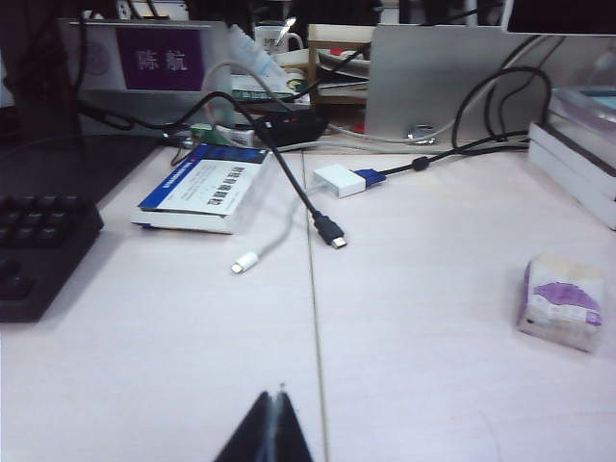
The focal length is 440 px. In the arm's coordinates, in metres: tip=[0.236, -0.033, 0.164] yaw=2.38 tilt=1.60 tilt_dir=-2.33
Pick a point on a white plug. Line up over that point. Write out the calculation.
White plug: at (243, 261)
Where the gripper would land: below the picture
Offset right in the picture ≈ -0.059 m
Offset up in the picture ≈ 0.259 m
Picture right, in the arm's axes = (cos(yaw), sin(yaw)) = (cos(2.38), sin(2.38)) = (-0.724, 0.690)
Picture up, in the arm's axes = (-sin(yaw), cos(yaw)) = (-0.690, -0.724)
Move = offset right * picture right + offset up * picture up = -0.059 * (-0.724, 0.690) + 0.259 * (-0.690, -0.724) = (-0.136, -0.228) m
New position = tip + move = (0.236, -0.033) + (-0.136, -0.228) = (0.100, -0.261) m
Distance to move = sqrt((-0.136)^2 + (-0.228)^2) = 0.265 m
Lined up to begin with (within 0.02 m)? 0.265 >= 0.02, so no
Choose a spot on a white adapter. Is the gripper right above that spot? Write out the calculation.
White adapter: at (339, 179)
Where the gripper would land: below the picture
Offset right in the picture ≈ 0.031 m
Offset up in the picture ≈ 0.419 m
Picture right, in the arm's axes = (cos(yaw), sin(yaw)) = (cos(2.38), sin(2.38)) = (-0.724, 0.690)
Picture up, in the arm's axes = (-sin(yaw), cos(yaw)) = (-0.690, -0.724)
Move = offset right * picture right + offset up * picture up = 0.031 * (-0.724, 0.690) + 0.419 * (-0.690, -0.724) = (-0.312, -0.282) m
New position = tip + move = (0.236, -0.033) + (-0.312, -0.282) = (-0.076, -0.315) m
Distance to move = sqrt((-0.312)^2 + (-0.282)^2) = 0.421 m
Lined up (within 0.02 m)? 0.421 >= 0.02, so no
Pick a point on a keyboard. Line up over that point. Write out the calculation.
Keyboard: at (38, 250)
Where the gripper would land: below the picture
Offset right in the picture ≈ -0.212 m
Offset up in the picture ≈ 0.231 m
Picture right, in the arm's axes = (cos(yaw), sin(yaw)) = (cos(2.38), sin(2.38)) = (-0.724, 0.690)
Picture up, in the arm's axes = (-sin(yaw), cos(yaw)) = (-0.690, -0.724)
Move = offset right * picture right + offset up * picture up = -0.212 * (-0.724, 0.690) + 0.231 * (-0.690, -0.724) = (-0.006, -0.314) m
New position = tip + move = (0.236, -0.033) + (-0.006, -0.314) = (0.230, -0.347) m
Distance to move = sqrt((-0.006)^2 + (-0.314)^2) = 0.314 m
Lined up to begin with (within 0.02 m)? 0.314 >= 0.02, so no
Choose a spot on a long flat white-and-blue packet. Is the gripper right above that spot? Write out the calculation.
Long flat white-and-blue packet: at (203, 188)
Where the gripper would land: below the picture
Offset right in the picture ≈ -0.116 m
Offset up in the picture ≈ 0.366 m
Picture right, in the arm's axes = (cos(yaw), sin(yaw)) = (cos(2.38), sin(2.38)) = (-0.724, 0.690)
Picture up, in the arm's axes = (-sin(yaw), cos(yaw)) = (-0.690, -0.724)
Move = offset right * picture right + offset up * picture up = -0.116 * (-0.724, 0.690) + 0.366 * (-0.690, -0.724) = (-0.169, -0.345) m
New position = tip + move = (0.236, -0.033) + (-0.169, -0.345) = (0.067, -0.378) m
Distance to move = sqrt((-0.169)^2 + (-0.345)^2) = 0.384 m
Lined up (within 0.02 m)? 0.384 >= 0.02, so no
